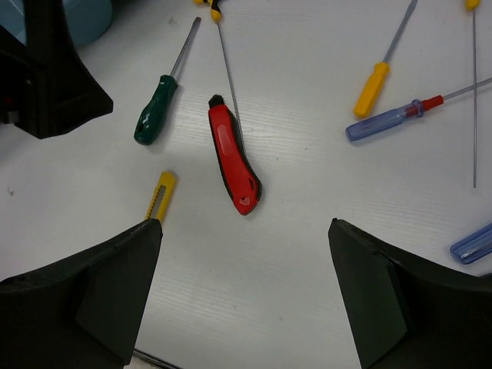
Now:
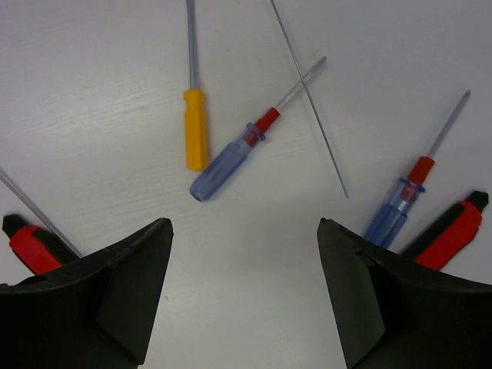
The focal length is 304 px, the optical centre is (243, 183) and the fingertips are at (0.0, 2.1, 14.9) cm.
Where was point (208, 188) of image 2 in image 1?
[360, 132]
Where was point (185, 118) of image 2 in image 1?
[368, 81]
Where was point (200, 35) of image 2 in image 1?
[405, 33]
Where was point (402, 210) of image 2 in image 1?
out of view
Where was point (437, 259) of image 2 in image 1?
out of view
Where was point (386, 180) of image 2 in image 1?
out of view
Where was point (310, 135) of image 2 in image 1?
[460, 134]
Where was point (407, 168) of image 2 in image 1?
out of view
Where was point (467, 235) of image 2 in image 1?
out of view
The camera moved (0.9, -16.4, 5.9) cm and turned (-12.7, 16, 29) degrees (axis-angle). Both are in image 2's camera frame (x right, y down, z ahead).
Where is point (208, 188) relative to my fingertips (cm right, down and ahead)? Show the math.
In image 1: (360, 132)
Lens distortion: small
With the camera's turn undone = (360, 132) rotated by (12.7, -16, -29) degrees = (222, 34)
Disparity in y = 34 − 188 = -154 px
Pixels from centre = 34 − 183 = -149 px
Depth = (focal length × move down − pixels from centre × move ahead) ÷ disparity = (304 × (-16.4) − (-149) × 5.9) ÷ (-154) = (-4985.6 − (-879.1)) ÷ (-154) = -4106.5 ÷ (-154) = 26.7 cm
Right of the camera = (x − centre x) × depth ÷ focal length = (208 − 243) × 26.7 ÷ 304 = -3.1 cm
Down from the camera = (y − centre y) × depth ÷ focal length = (188 − 183) × 26.7 ÷ 304 = 0.4 cm
From the fingertips = (right, down, depth) − fingertips = (-3.1, 0.4, 26.7) − (0.0, 2.1, 14.9) = (-3.1, -1.7, 11.8) cm
Would closing now pinch that exact spot? no
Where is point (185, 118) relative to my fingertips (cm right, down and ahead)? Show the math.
In image 1: (368, 81)
Lens distortion: small
With the camera's turn undone = (368, 81) rotated by (12.7, -16, -29) degrees = (204, -24)
Disparity in y = -24 − 118 = -142 px
Pixels from centre = -24 − 183 = -207 px
Depth = (focal length × move down − pixels from centre × move ahead) ÷ disparity = (304 × (-16.4) − (-207) × 5.9) ÷ (-142) = (-4985.6 − (-1221.3)) ÷ (-142) = -3764.3 ÷ (-142) = 26.5 cm
Right of the camera = (x − centre x) × depth ÷ focal length = (185 − 243) × 26.5 ÷ 304 = -5.1 cm
Down from the camera = (y − centre y) × depth ÷ focal length = (118 − 183) × 26.5 ÷ 304 = -5.7 cm
From the fingertips = (right, down, depth) − fingertips = (-5.1, -5.7, 26.5) − (0.0, 2.1, 14.9) = (-5.1, -7.8, 11.6) cm
Would closing now pinch that exact spot? no
